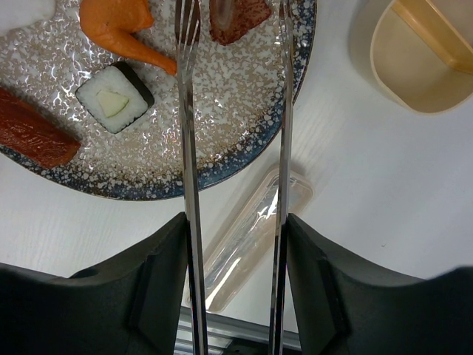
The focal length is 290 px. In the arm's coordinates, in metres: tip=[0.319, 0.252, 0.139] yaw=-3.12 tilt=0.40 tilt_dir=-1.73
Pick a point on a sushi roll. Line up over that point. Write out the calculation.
Sushi roll: pixel (115, 96)
Going straight down, the gripper lands at: (227, 140)
Offset right in the picture ≈ -0.080 m
Offset up in the picture ≈ 0.045 m
Picture right, in the arm's axes = (cos(yaw), sin(yaw)) = (cos(-3.12), sin(-3.12)) = (-1.000, -0.022)
Picture up, in the arm's axes = (-sin(yaw), cos(yaw)) = (0.022, -1.000)
Move = offset right × picture right + offset up × picture up = -0.080 × (-1.000, -0.022) + 0.045 × (0.022, -1.000) = (0.081, -0.043) m
New position = tip + move = (0.319, 0.252) + (0.081, -0.043) = (0.400, 0.209) m
Length of the move = √(0.081² + (-0.043)²) = 0.092 m
Lined up before the move (within 0.02 m)? 0.092 ≥ 0.02, so no
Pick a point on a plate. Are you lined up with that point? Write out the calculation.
Plate: pixel (48, 57)
Going straight down, the gripper lands at: (227, 140)
Offset right in the picture ≈ -0.131 m
Offset up in the picture ≈ 0.071 m
Picture right, in the arm's axes = (cos(yaw), sin(yaw)) = (cos(-3.12), sin(-3.12)) = (-1.000, -0.022)
Picture up, in the arm's axes = (-sin(yaw), cos(yaw)) = (0.022, -1.000)
Move = offset right × picture right + offset up × picture up = -0.131 × (-1.000, -0.022) + 0.071 × (0.022, -1.000) = (0.133, -0.068) m
New position = tip + move = (0.319, 0.252) + (0.133, -0.068) = (0.452, 0.184) m
Length of the move = √(0.133² + (-0.068)²) = 0.149 m
Lined up (within 0.02 m)? 0.149 ≥ 0.02, so no
